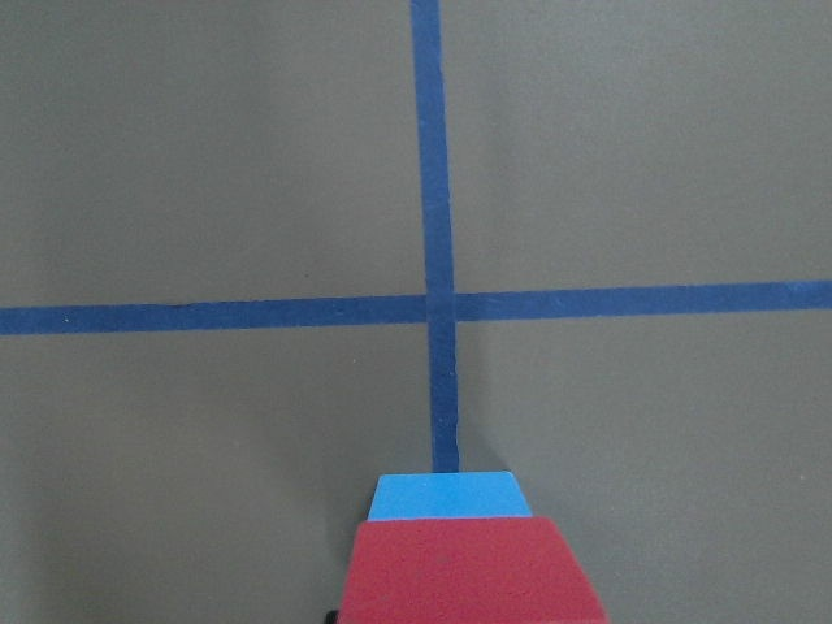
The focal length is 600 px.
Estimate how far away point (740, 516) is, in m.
0.22
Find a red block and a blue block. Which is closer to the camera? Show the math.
Red block: at (484, 571), depth ≈ 13.4 cm
Blue block: at (437, 494), depth ≈ 19.9 cm
Depths: 13.4 < 19.9
Closer to the camera: red block
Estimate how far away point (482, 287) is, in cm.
21.5
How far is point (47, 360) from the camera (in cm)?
22.3
